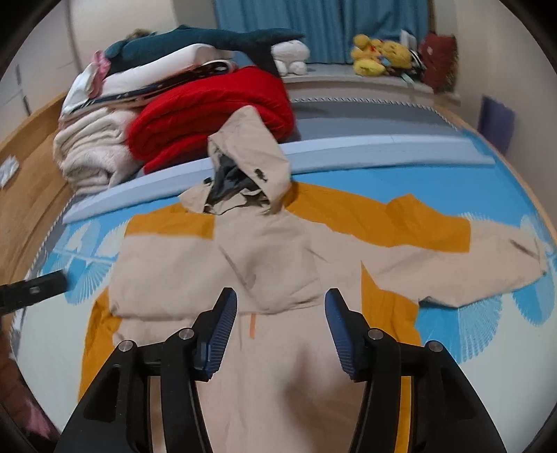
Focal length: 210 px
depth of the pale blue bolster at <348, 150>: 21.3 in
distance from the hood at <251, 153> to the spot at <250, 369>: 16.8 in
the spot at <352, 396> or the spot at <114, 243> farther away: The spot at <114, 243>
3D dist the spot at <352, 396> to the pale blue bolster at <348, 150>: 22.4 in
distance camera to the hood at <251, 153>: 18.2 in
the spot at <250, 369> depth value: 10.1 in
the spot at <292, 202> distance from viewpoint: 17.9 in
